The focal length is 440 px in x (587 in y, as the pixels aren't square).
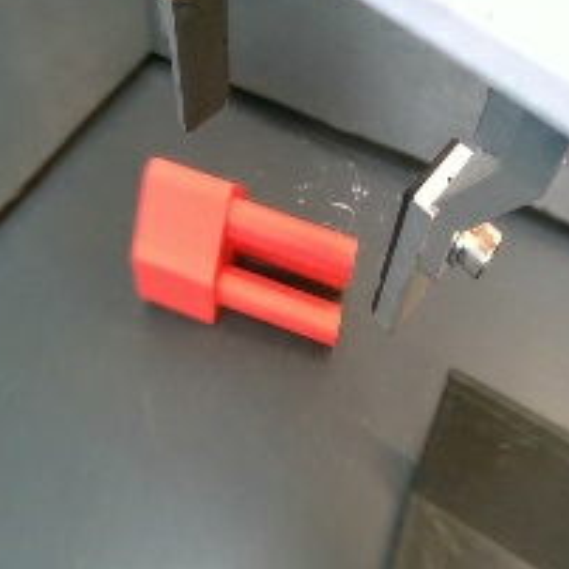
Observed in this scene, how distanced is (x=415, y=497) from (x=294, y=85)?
206 mm

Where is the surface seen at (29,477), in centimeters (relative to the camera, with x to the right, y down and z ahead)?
(-11.0, 6.3, 18.4)

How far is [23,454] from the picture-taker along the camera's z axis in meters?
0.188

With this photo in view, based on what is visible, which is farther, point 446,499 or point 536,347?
point 536,347

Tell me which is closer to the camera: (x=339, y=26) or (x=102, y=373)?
(x=102, y=373)

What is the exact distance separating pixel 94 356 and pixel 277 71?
0.602 ft

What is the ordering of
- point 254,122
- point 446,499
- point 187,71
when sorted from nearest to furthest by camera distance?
point 187,71, point 446,499, point 254,122

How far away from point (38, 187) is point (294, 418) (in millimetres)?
196

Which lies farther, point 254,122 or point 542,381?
point 254,122

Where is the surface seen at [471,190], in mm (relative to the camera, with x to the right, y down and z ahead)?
(43, -16, 104)

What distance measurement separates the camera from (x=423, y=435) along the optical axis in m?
0.199

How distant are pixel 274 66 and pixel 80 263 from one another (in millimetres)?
160

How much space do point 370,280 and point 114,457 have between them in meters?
0.143

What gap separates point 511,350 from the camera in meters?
0.221

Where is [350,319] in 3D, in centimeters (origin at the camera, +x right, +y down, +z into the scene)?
(3.3, 1.3, 22.8)

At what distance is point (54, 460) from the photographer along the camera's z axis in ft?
0.616

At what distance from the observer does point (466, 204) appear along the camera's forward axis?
0.107 meters

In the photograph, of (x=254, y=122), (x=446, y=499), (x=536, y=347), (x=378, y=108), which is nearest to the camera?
(x=446, y=499)

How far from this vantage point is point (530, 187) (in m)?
0.098

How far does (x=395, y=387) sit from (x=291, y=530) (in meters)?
0.070

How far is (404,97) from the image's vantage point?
0.898 ft

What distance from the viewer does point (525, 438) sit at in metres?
0.165

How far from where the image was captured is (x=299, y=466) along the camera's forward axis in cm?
19.1
